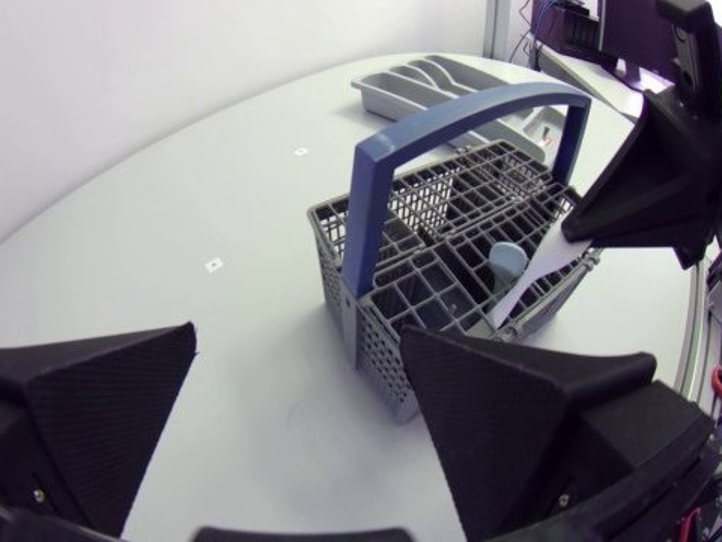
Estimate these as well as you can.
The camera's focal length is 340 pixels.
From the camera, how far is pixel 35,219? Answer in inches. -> 16.2 inches.
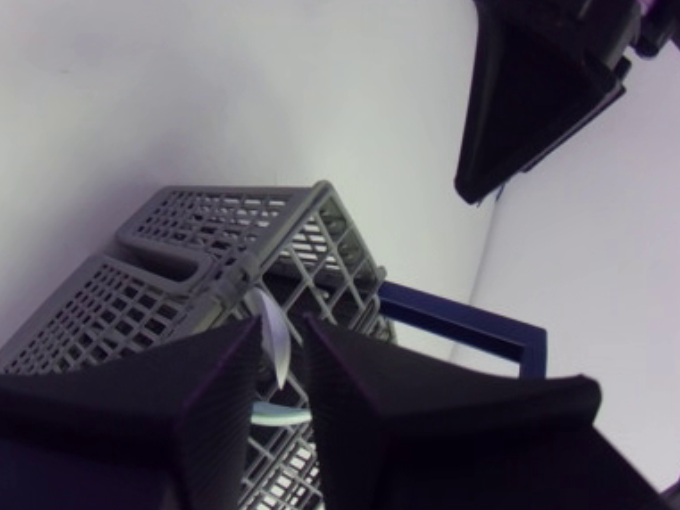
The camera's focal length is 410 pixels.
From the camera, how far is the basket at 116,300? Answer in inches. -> 5.9 inches.
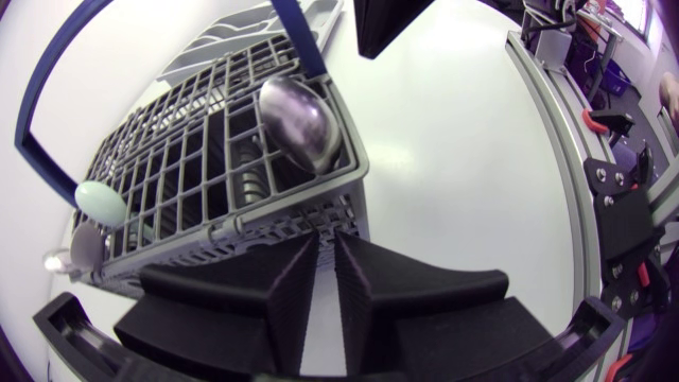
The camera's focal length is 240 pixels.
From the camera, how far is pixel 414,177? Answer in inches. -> 8.2 inches.
